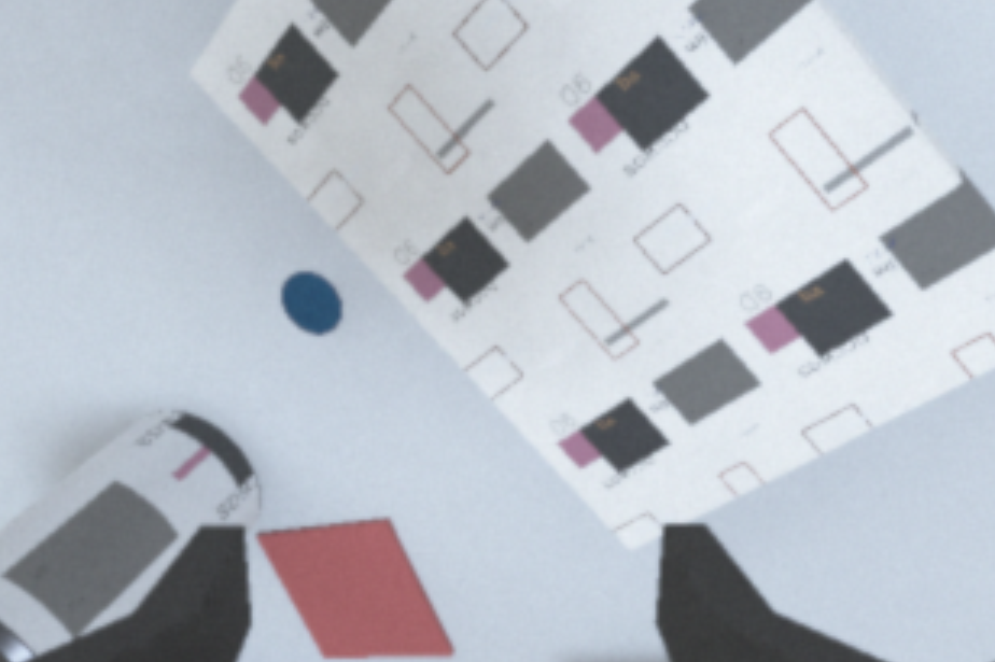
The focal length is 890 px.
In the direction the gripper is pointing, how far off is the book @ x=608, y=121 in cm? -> 13.2 cm
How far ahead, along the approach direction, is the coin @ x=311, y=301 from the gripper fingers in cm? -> 20.0 cm
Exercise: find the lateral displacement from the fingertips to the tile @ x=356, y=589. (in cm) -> 4.1 cm left
